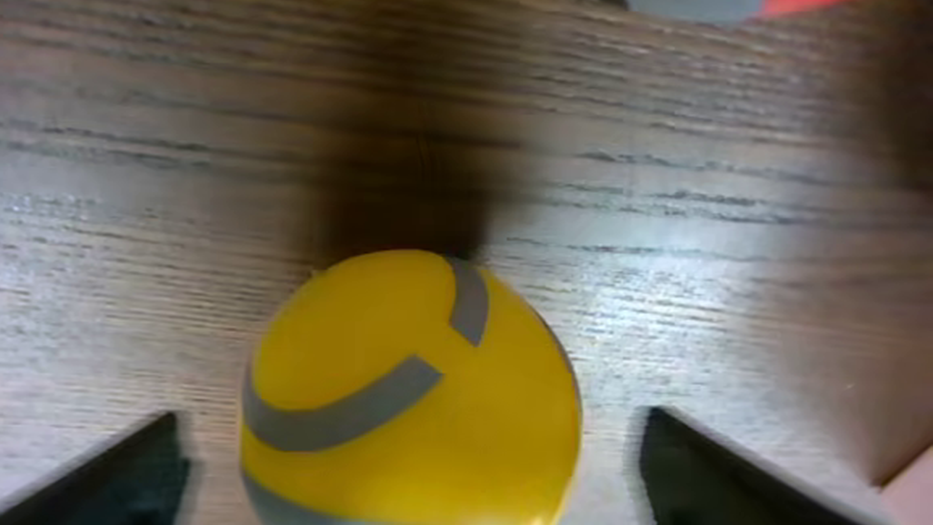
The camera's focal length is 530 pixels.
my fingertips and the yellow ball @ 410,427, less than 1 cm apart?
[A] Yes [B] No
[B] No
